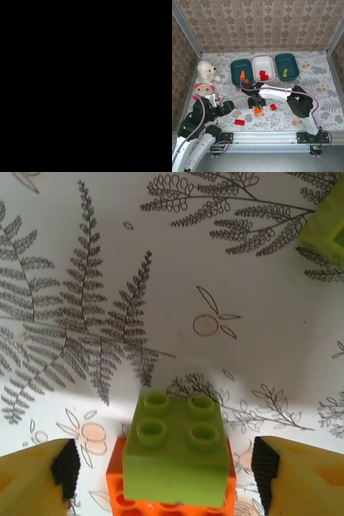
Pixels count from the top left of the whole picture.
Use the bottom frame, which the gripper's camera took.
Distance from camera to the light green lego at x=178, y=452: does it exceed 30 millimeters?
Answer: Yes
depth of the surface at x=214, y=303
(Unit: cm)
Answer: About 9.4 centimeters
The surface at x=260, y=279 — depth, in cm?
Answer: About 9.0 centimeters
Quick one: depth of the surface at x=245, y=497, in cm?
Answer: About 12.9 centimeters
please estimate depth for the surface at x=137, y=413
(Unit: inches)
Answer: About 3.8 inches
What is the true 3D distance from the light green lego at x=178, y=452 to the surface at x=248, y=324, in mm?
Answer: About 48 millimeters
